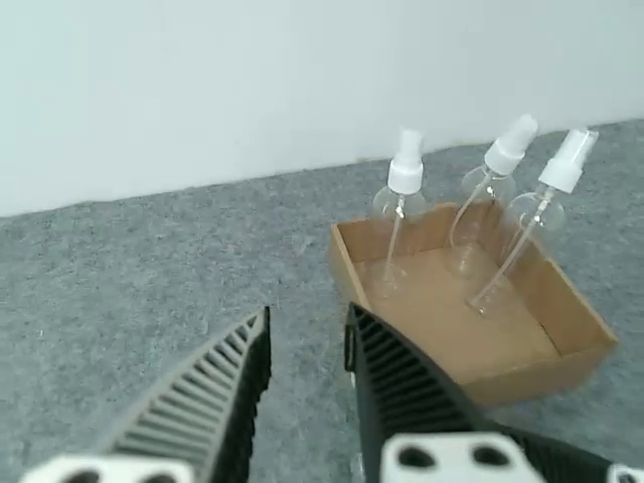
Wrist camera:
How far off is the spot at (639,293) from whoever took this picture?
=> Roughly 13.4 in from the viewpoint.
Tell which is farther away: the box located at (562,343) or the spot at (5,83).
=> The spot at (5,83) is more distant.
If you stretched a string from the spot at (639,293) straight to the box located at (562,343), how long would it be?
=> Roughly 3.5 in in a straight line.
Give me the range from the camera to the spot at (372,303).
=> It's roughly 13.5 in from the lens.
